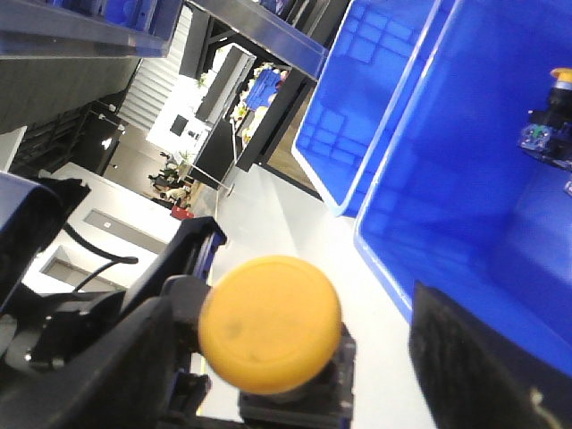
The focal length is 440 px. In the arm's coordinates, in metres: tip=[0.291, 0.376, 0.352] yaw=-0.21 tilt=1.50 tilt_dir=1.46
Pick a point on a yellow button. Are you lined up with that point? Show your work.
Yellow button: at (271, 319)
Going straight down, the gripper lands at: (294, 325)
Offset right in the picture ≈ -0.002 m
Offset up in the picture ≈ 0.000 m
Picture right, in the arm's axes = (cos(yaw), sin(yaw)) = (cos(-0.21), sin(-0.21)) = (0.978, -0.208)
Picture up, in the arm's axes = (-sin(yaw), cos(yaw)) = (0.208, 0.978)
Move = offset right * picture right + offset up * picture up = -0.002 * (0.978, -0.208) + 0.000 * (0.208, 0.978) = (-0.002, 0.000) m
New position = tip + move = (0.291, 0.376) + (-0.002, 0.000) = (0.289, 0.376) m
Distance to move = sqrt((-0.002)^2 + 0.000^2) = 0.002 m
Lined up (within 0.02 m)? 0.002 < 0.02, so yes
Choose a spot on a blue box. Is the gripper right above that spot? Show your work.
Blue box: at (466, 216)
Going straight down, the gripper lands at: (294, 325)
Offset right in the picture ≈ -0.019 m (as if seen from straight overhead; perspective puts the point's pixel right of the landing spot)
Offset up in the picture ≈ 0.333 m
Picture right, in the arm's axes = (cos(yaw), sin(yaw)) = (cos(-0.21), sin(-0.21)) = (0.978, -0.208)
Picture up, in the arm's axes = (-sin(yaw), cos(yaw)) = (0.208, 0.978)
Move = offset right * picture right + offset up * picture up = -0.019 * (0.978, -0.208) + 0.333 * (0.208, 0.978) = (0.051, 0.330) m
New position = tip + move = (0.291, 0.376) + (0.051, 0.330) = (0.342, 0.706) m
Distance to move = sqrt(0.051^2 + 0.330^2) = 0.334 m
Lined up (within 0.02 m)? 0.334 >= 0.02, so no
